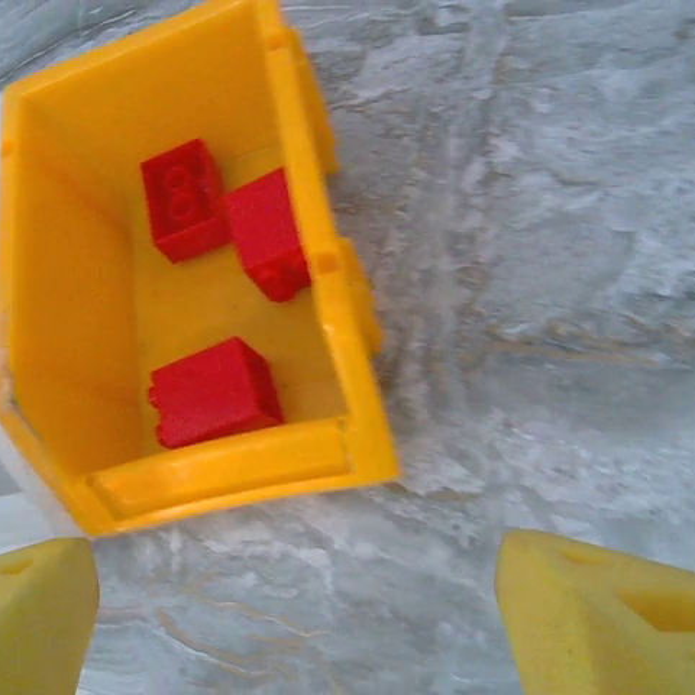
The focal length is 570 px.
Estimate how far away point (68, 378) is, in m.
0.21
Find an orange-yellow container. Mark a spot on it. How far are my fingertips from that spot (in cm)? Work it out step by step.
Where the fingertips would meet: pixel (296, 562), depth ≈ 9.3 cm
Orange-yellow container: pixel (93, 310), depth ≈ 23.6 cm
Forward = object depth - fingertip depth = 23.6 - 9.3 = 14.3 cm
Right of the fingertips ≈ -8.3 cm
Down from the fingertips ≈ -5.1 cm
Distance = √(forward² + right² + down²) = √(14.3² + (-8.3)² + (-5.1)²) = 17.3 cm
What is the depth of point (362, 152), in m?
0.26
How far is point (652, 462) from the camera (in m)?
0.19
